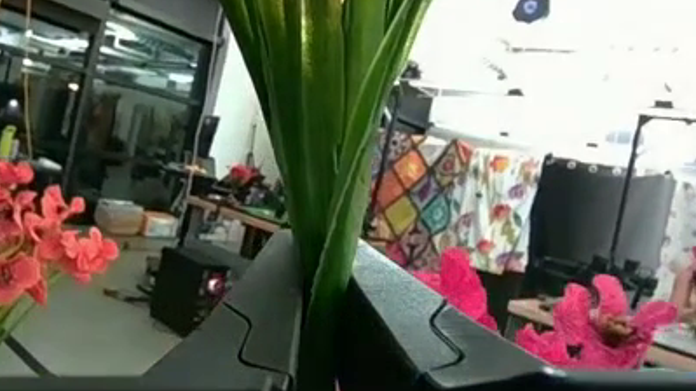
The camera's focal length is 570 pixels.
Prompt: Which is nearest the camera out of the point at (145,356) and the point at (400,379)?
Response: The nearer one is the point at (400,379).

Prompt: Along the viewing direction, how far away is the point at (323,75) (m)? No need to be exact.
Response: I'd say 0.09 meters.

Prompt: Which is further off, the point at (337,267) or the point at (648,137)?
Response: Looks like the point at (648,137).

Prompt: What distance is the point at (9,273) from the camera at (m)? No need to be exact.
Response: The camera is 0.31 meters from the point at (9,273).

